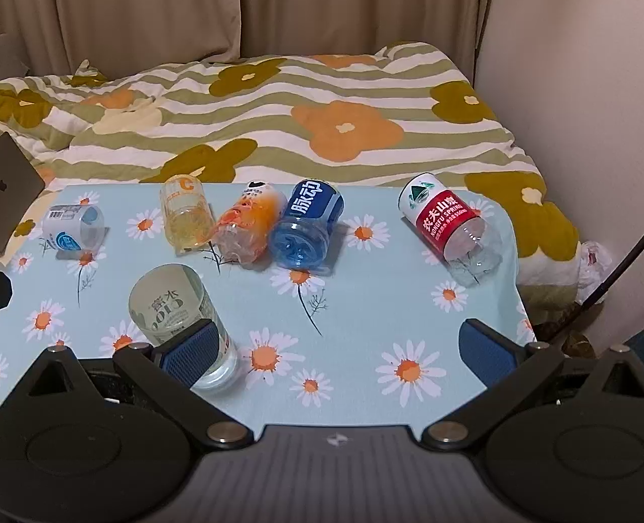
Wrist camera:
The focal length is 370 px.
Where along the depth axis is the spot at pixel (171,68), counting from the camera?
[a] 1.265m
[b] 1.848m
[c] 2.700m
[a]
Distance of the spot at pixel (277,320) from the lens?
[a] 0.255m
[b] 0.532m
[c] 0.368m
[c]
what depth is the spot at pixel (37,116) at
[a] 0.372m
[b] 0.899m
[c] 0.239m
[d] 0.578m
[b]
depth from camera for the spot at pixel (84,4)
[a] 3.861m
[b] 2.065m
[c] 1.105m
[d] 7.216m
[c]
For this image, determine the depth of the spot at pixel (279,358).
[a] 0.233m
[b] 0.341m
[c] 0.159m
[b]
Give me the range from the camera to the spot at pixel (626,103).
[a] 0.552m
[b] 0.896m
[c] 0.340m
[a]
What's the z-distance of the spot at pixel (412,55) from the camera?
[a] 1.981m
[b] 3.292m
[c] 1.192m
[c]
Say how far the spot at pixel (171,68) is from the spot at pixel (626,103).
[a] 0.874m
[b] 1.509m
[c] 4.505m
[d] 2.608m
[b]
